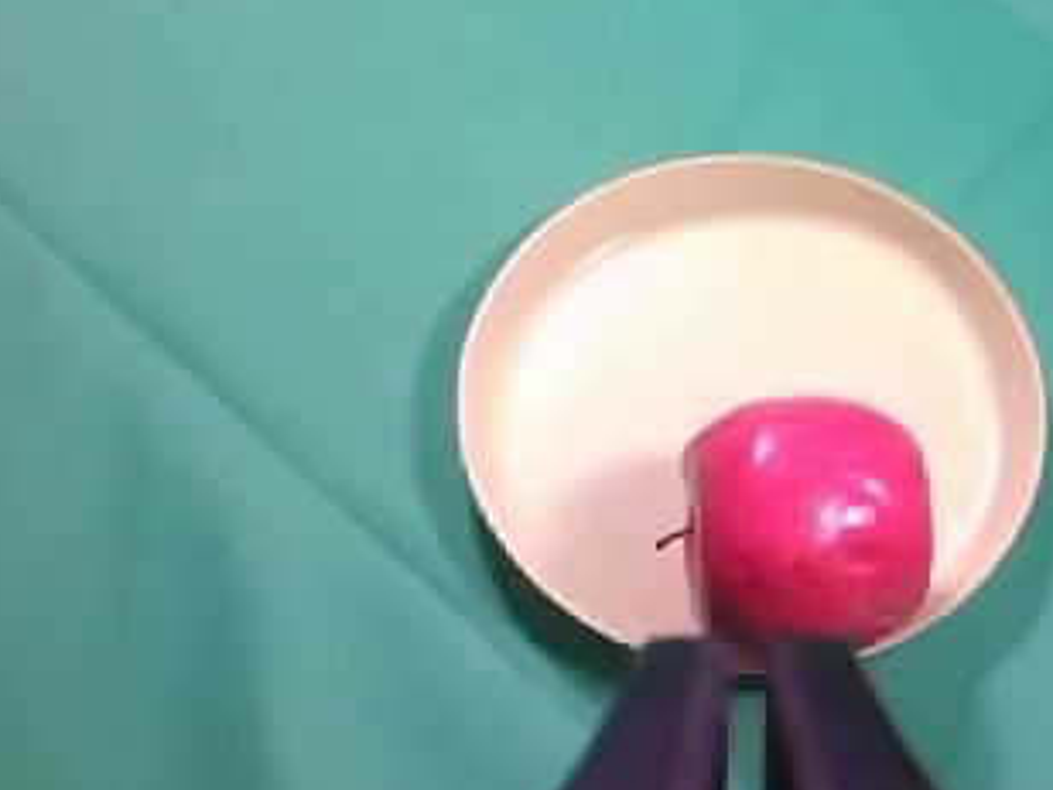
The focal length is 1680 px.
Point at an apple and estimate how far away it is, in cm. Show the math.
Location: (811, 538)
Opposite edges: (692, 521), (931, 521)
Size in pixels = 931 − 692 = 239 px
Physical size ≈ 6.4 cm
Depth = focal length × physical size ÷ size in pixels = 1680 × 6.4 ÷ 239 = 45.0 cm
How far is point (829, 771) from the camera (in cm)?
9.6
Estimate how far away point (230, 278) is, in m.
0.57
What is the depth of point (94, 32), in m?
0.62
